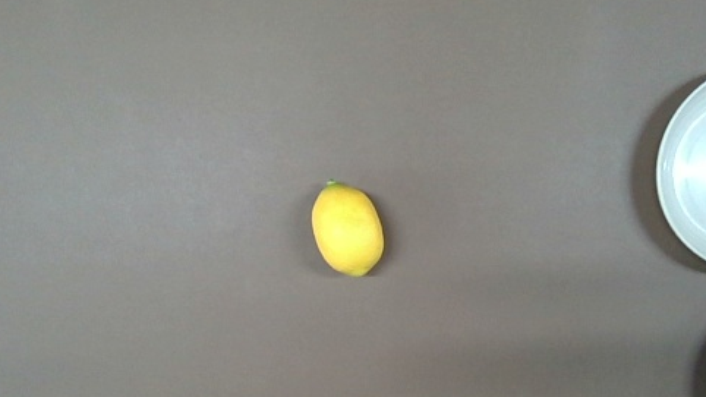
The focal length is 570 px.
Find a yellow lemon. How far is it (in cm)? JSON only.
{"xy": [349, 230], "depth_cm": 50.7}
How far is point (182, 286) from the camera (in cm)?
58.0
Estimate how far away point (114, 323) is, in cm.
58.6
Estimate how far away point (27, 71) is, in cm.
56.4
